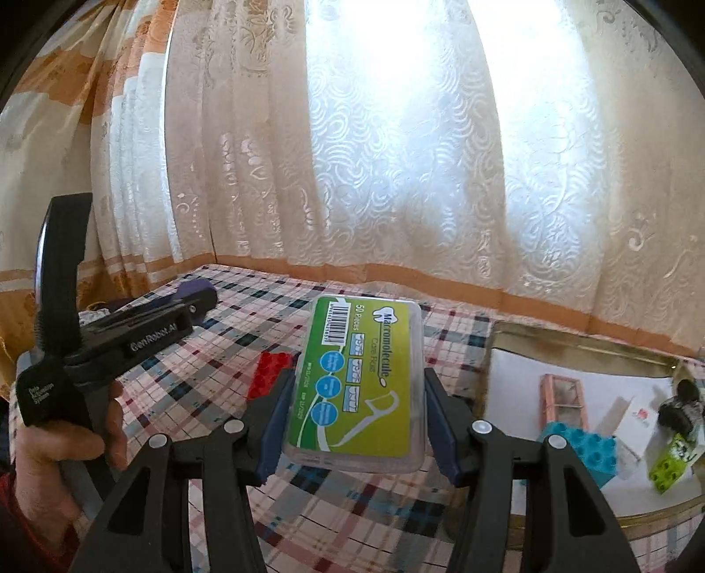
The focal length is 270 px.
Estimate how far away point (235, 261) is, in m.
0.552
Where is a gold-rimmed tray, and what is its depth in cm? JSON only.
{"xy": [573, 347], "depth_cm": 21.4}
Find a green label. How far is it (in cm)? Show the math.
Location: (361, 378)
Opposite edges: (300, 373), (409, 379)
Apparent span = sqrt((409 - 300)^2 + (379 - 373)^2) = 109 px
Physical span: about 4.2 cm
Distance from the camera = focal length * physical span / apparent span = 270 * 4.2 / 109 = 10.4 cm
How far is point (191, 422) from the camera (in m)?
0.193
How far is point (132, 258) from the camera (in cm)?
75.3
